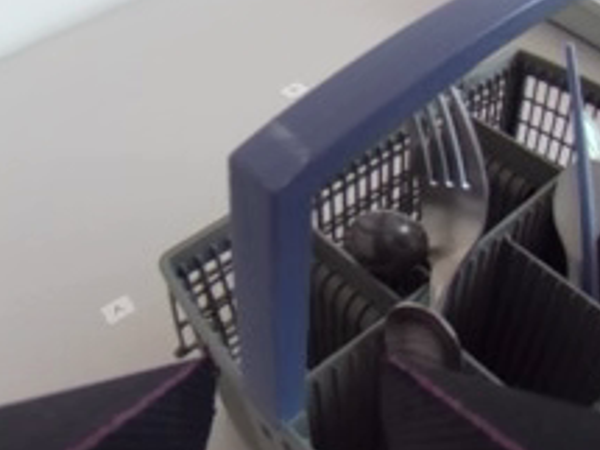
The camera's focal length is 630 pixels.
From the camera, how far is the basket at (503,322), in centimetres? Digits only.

25.0

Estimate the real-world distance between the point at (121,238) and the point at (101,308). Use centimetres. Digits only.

5.7

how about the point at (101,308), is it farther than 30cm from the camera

yes

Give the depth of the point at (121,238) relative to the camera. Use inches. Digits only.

15.9

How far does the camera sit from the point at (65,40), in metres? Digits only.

0.603

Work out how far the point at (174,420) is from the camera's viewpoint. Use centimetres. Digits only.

9.4

